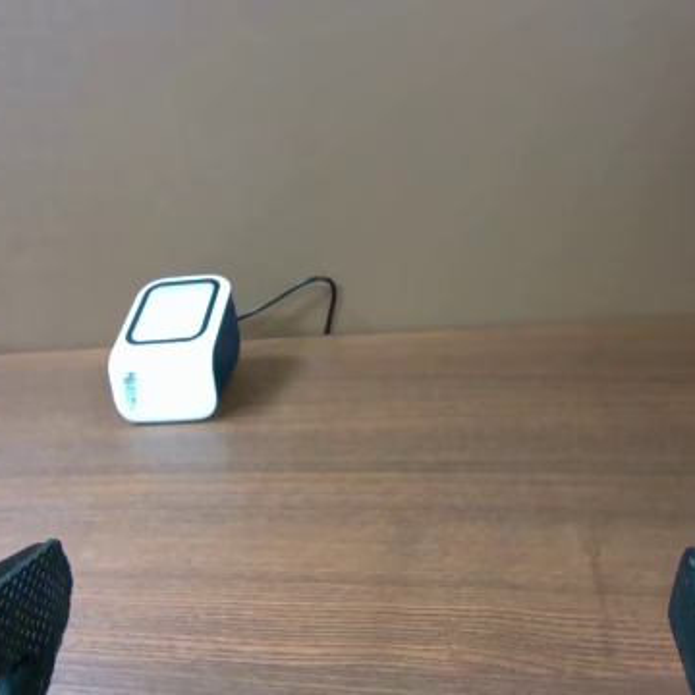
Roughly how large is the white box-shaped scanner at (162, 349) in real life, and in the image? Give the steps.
Physical size ≈ 10.4 cm
Opposite edges: (112, 349), (238, 349)
Apparent size = 238 - 112 = 126 px
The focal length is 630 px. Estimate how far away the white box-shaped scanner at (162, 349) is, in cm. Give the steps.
Depth = focal length · physical size / apparent size = 630 · 10.4 / 126 = 52.0 cm
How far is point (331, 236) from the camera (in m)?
0.602
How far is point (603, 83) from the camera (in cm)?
51.4
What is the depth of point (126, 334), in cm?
52.1
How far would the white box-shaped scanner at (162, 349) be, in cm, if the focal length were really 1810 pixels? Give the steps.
Depth = focal length · physical size / apparent size = 1810 · 10.4 / 126 = 149.4 cm
